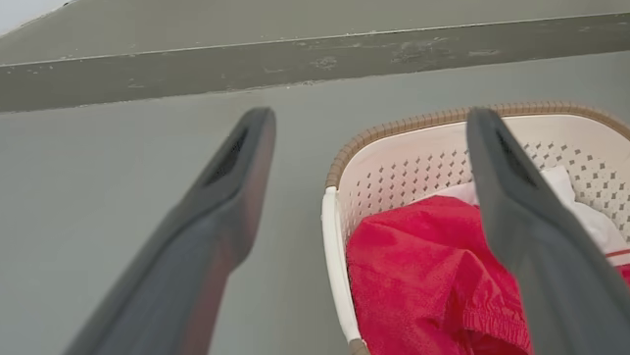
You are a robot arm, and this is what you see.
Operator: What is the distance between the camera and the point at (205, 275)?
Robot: ~7.6 centimetres
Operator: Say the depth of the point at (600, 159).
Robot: ~45.0 centimetres
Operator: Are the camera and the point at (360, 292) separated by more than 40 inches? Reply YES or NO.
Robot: NO
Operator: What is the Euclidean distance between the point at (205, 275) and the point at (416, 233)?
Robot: ~38.1 centimetres
